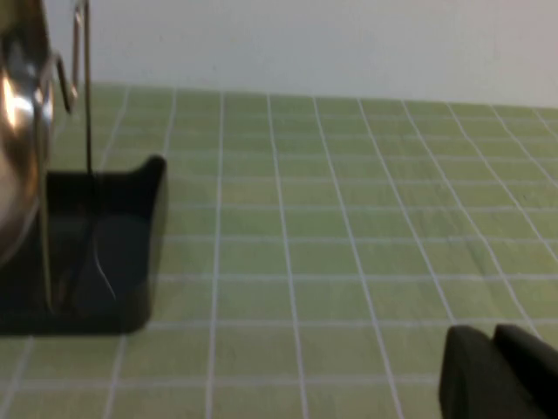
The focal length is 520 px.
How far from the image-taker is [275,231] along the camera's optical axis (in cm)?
39.7

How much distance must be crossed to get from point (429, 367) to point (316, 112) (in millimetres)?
337

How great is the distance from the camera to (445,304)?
13.78 inches

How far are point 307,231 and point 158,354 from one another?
15.4 centimetres

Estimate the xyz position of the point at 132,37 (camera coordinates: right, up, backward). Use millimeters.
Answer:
(-148, 194, -548)

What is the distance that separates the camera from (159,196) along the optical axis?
1.216 feet

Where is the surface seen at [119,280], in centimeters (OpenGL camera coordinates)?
(-10.1, -3.7, -34.2)

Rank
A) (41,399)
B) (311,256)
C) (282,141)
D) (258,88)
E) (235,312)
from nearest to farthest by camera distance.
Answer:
(41,399) → (235,312) → (311,256) → (282,141) → (258,88)

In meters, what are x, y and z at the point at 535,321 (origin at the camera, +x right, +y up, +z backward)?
(0.171, -0.064, -0.345)

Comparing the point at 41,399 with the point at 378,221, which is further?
the point at 378,221

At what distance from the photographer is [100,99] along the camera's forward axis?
552mm

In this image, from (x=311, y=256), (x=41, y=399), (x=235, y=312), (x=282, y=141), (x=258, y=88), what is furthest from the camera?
(x=258, y=88)

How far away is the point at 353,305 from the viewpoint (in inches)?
13.44

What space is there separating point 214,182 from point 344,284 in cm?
15.4

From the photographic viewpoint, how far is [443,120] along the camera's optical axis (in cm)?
57.7

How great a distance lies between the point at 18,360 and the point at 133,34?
1.234 ft

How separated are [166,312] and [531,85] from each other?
19.83 inches

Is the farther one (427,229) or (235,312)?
(427,229)

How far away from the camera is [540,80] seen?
59.9cm

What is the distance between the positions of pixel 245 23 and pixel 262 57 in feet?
0.13

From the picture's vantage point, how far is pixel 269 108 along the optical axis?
0.57 meters

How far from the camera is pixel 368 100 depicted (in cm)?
60.3

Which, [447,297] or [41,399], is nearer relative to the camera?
[41,399]
